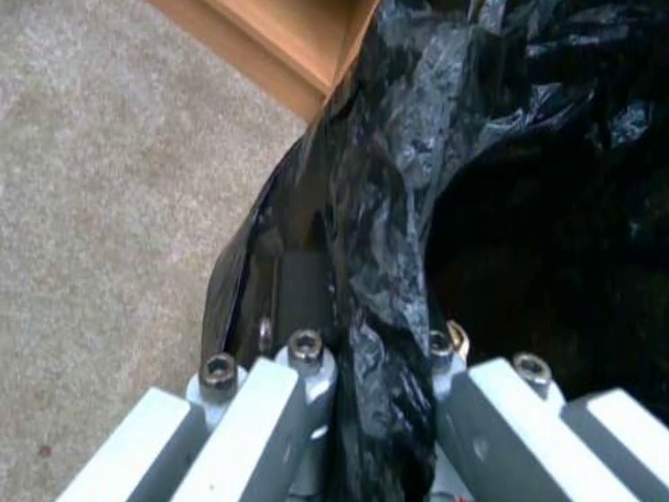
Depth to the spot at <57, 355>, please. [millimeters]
358 millimeters.

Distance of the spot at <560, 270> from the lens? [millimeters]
230 millimeters.

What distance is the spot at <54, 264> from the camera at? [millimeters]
386 millimeters.

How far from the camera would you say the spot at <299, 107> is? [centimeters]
64.9 centimeters.

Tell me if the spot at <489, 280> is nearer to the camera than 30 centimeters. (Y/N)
Y.

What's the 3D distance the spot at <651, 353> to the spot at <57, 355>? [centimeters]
40.9 centimeters.

